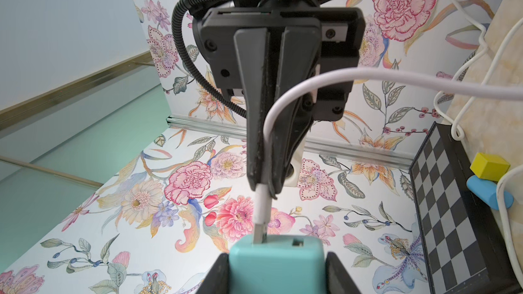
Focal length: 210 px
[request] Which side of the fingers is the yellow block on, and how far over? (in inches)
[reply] right by 12.6
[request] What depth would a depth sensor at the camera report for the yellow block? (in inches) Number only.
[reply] 12.7
